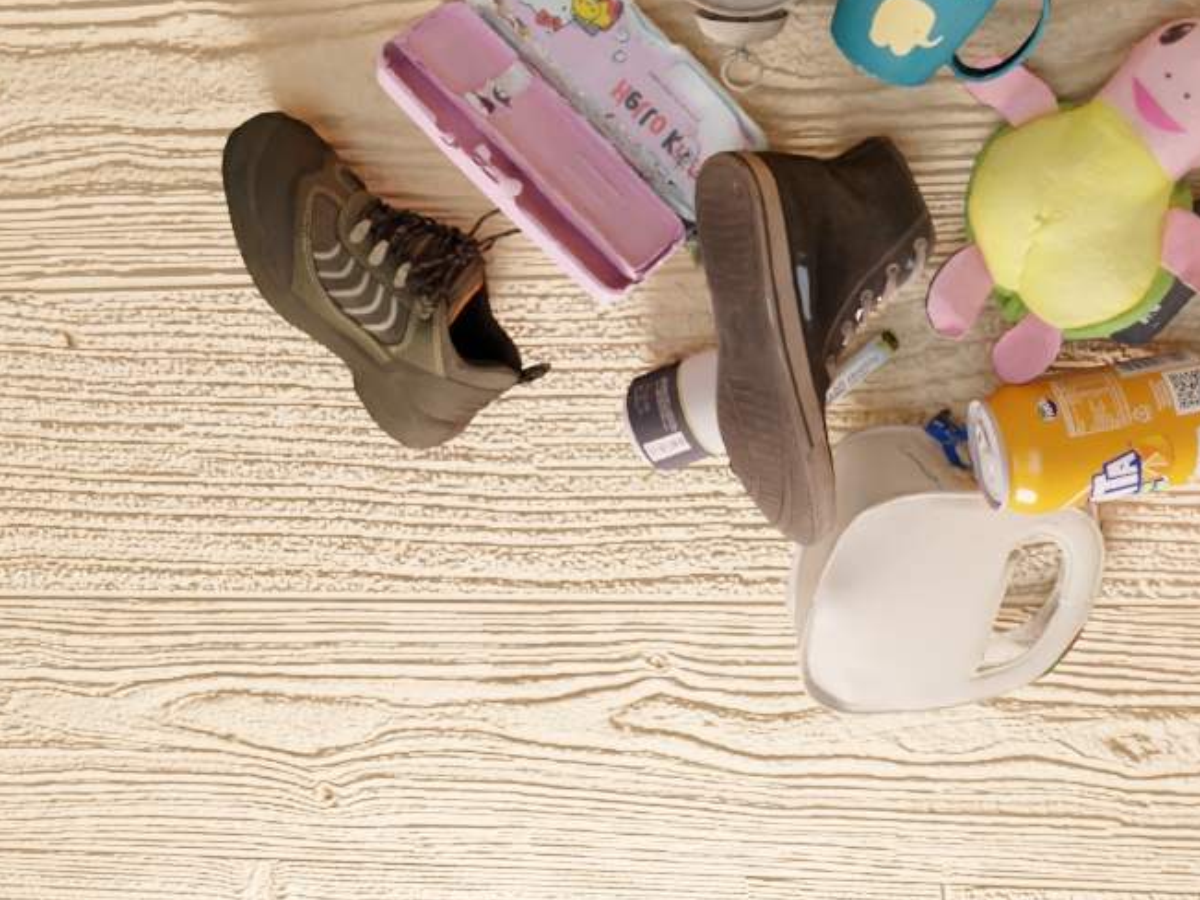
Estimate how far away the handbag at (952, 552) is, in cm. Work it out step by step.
Opposite edges: (790, 570), (1103, 570)
Real span across the view ≈ 20.2 cm
Span in pixels = 1103 - 790 = 313 px
Focal length ≈ 1690 px
Distance from the camera = focal length × real span / span in pixels = 1690 × 20.2 / 313 = 109.1 cm
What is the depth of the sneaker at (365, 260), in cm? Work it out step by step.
Opposite edges: (242, 125), (492, 403)
Real span across the view ≈ 22.8 cm
Span in pixels = √((492 - 242)² + (403 - 125)²) = 374 px
Distance from the camera = focal length × real span / span in pixels = 1690 × 22.8 / 374 = 103.0 cm
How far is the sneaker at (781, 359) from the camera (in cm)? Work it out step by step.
Opposite edges: (770, 152), (812, 545)
Real span across the view ≈ 22.9 cm
Span in pixels = √((812 - 770)² + (545 - 152)²) = 395 px
Distance from the camera = focal length × real span / span in pixels = 1690 × 22.9 / 395 = 98.0 cm
